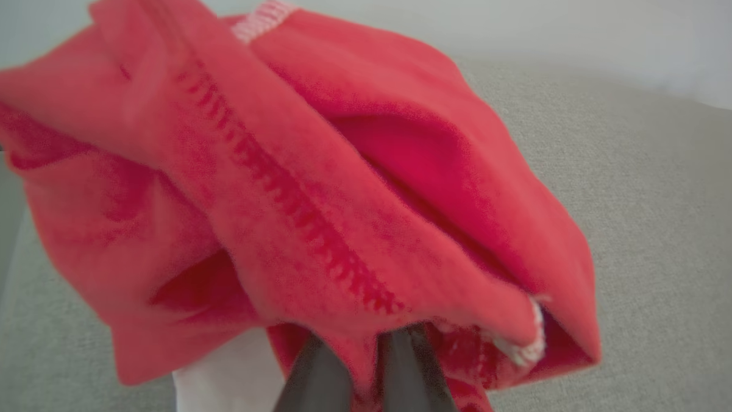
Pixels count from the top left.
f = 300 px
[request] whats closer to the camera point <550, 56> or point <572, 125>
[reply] point <572, 125>
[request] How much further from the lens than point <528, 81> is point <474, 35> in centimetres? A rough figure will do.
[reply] 12 cm
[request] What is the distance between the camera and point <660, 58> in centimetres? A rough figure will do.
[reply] 39 cm
